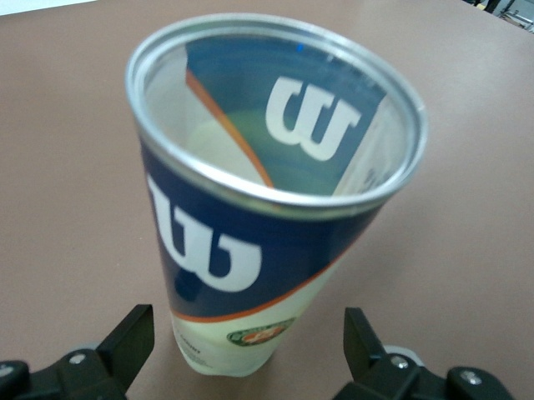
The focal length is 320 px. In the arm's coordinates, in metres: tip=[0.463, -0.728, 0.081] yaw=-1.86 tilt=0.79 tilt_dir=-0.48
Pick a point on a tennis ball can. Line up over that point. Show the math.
Tennis ball can: pixel (250, 250)
Going straight down, the gripper lands at: (233, 365)
Gap right in the image ≈ -0.012 m (measured parallel to the ground, though from here the point appears right of the landing spot)
Gap up in the image ≈ -0.015 m (measured parallel to the ground, though from here the point appears above the landing spot)
Image right, in the arm's axes = (cos(yaw), sin(yaw)) = (cos(-1.86), sin(-1.86)) = (-0.285, -0.958)
Image up, in the arm's axes = (-sin(yaw), cos(yaw)) = (0.958, -0.285)
Move = gap right × image right + gap up × image up = -0.012 × (-0.285, -0.958) + (-0.015) × (0.958, -0.285) = (-0.011, 0.016) m
Target = tip + move = (0.463, -0.728) + (-0.011, 0.016) = (0.452, -0.712) m
Distance to move = √((-0.011)² + 0.016²) = 0.019 m
Already lined up (within 0.02 m)? 0.019 < 0.02, so yes
